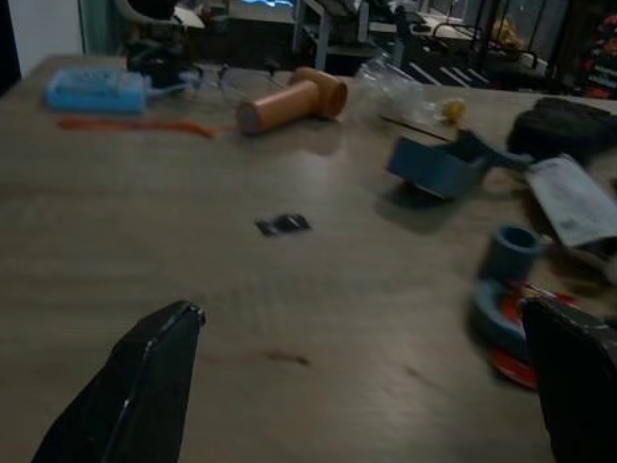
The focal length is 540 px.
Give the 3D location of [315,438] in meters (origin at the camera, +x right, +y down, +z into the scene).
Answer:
(0.003, 0.081, 0.210)

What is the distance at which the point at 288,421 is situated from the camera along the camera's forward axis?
216 millimetres

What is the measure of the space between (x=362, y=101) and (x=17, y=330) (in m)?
0.402

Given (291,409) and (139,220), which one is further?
(139,220)

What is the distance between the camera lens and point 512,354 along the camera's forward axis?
26.3 cm

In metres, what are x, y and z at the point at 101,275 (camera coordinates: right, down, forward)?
(-0.108, 0.023, 0.285)

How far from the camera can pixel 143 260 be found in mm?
300

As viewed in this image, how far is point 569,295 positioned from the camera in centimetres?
31.7

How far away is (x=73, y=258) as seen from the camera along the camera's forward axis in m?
0.295

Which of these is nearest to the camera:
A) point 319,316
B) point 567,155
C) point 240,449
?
point 240,449

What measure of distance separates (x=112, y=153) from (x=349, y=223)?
193mm

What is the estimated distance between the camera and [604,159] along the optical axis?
0.541m

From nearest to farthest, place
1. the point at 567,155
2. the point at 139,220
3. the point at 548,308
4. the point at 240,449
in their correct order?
1. the point at 548,308
2. the point at 240,449
3. the point at 139,220
4. the point at 567,155

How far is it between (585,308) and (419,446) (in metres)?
0.154

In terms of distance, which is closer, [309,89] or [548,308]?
[548,308]

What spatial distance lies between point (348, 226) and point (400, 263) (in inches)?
1.94

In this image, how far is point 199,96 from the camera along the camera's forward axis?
1.797 ft

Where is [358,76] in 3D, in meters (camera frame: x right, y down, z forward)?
(0.052, -0.160, 0.563)

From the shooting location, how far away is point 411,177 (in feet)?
1.280

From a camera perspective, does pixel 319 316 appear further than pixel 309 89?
No

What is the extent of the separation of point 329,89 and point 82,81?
0.223 metres

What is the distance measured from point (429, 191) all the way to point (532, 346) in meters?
0.295

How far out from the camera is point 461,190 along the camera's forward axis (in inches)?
16.09
